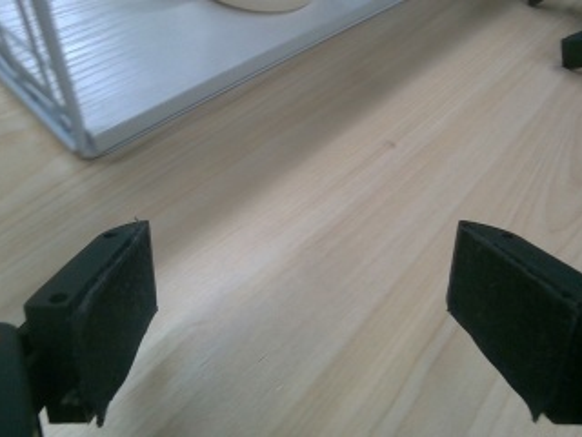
The camera is separated from the spot at (128, 99) by 15.8 cm.
Along the optical axis, the spot at (501, 188) is offset behind the spot at (88, 42) by 2.8 cm.
The spot at (211, 28) sits 19.7 cm from the camera.
The distance separating the spot at (211, 28) and the spot at (88, 42) is roughly 6.0 cm.
The distance between the lens and the spot at (422, 132) is 21.1 cm.
The range from the camera to the spot at (371, 290) is 15.2 cm.
